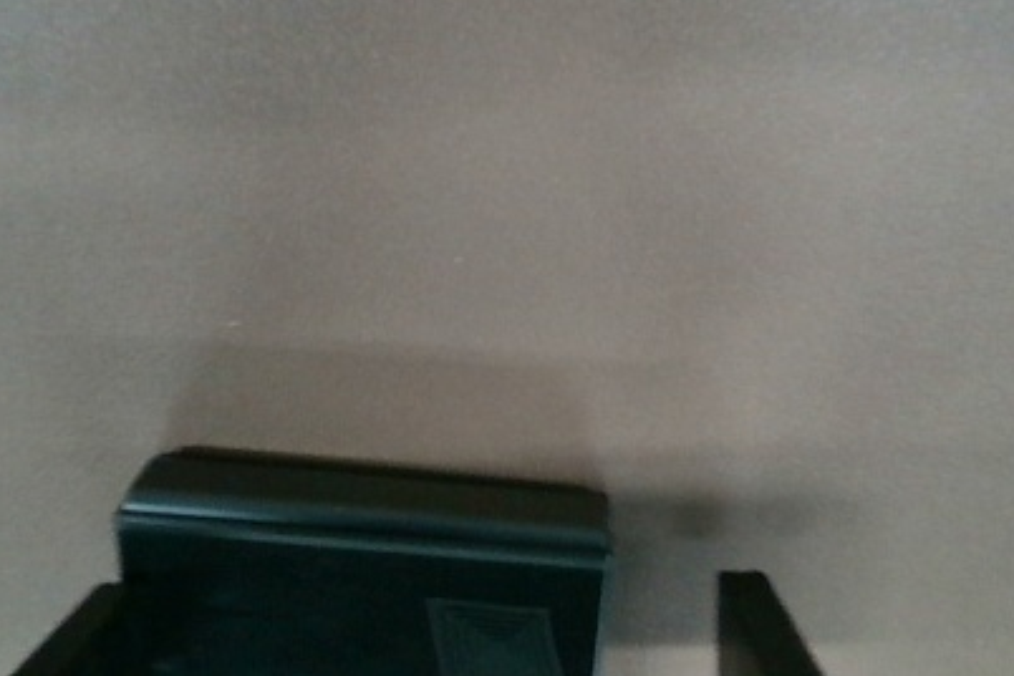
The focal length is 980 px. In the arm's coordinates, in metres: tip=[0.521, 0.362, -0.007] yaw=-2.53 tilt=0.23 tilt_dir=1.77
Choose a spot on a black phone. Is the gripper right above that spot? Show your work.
Black phone: pixel (359, 639)
Where the gripper would land: (436, 593)
Offset right in the image ≈ -0.007 m
Offset up in the image ≈ 0.011 m, after correcting for the viewing angle (in raw pixels, the point is below the landing spot)
Image right, in the arm's axes = (cos(yaw), sin(yaw)) = (cos(-2.53), sin(-2.53)) = (-0.819, -0.574)
Image up, in the arm's axes = (-sin(yaw), cos(yaw)) = (0.574, -0.819)
Move = offset right × image right + offset up × image up = -0.007 × (-0.819, -0.574) + 0.011 × (0.574, -0.819) = (0.012, -0.005) m
New position = tip + move = (0.521, 0.362) + (0.012, -0.005) = (0.533, 0.357) m
Length of the move = √(0.012² + (-0.005)²) = 0.013 m
Lined up (within 0.02 m)? 0.013 < 0.02, so yes
